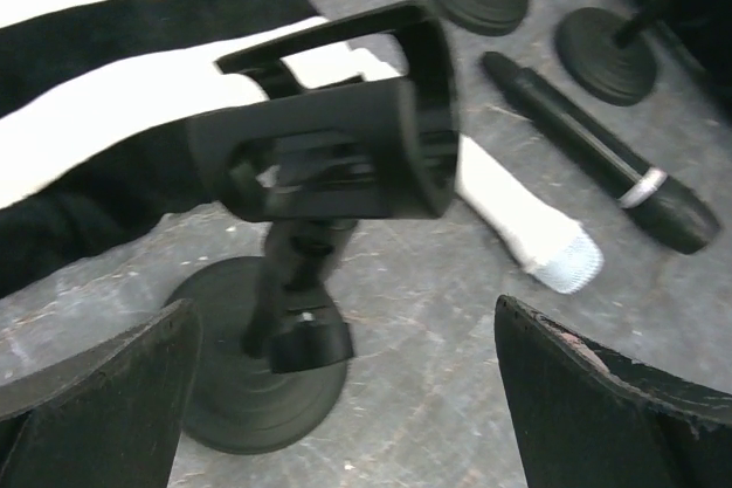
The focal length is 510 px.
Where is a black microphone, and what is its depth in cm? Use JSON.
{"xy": [660, 204], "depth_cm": 39.1}
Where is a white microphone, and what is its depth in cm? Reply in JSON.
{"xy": [557, 252], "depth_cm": 33.2}
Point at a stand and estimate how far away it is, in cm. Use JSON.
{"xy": [601, 46], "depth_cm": 47.3}
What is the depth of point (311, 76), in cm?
34.9
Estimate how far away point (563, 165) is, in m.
0.425
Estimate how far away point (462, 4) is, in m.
0.450
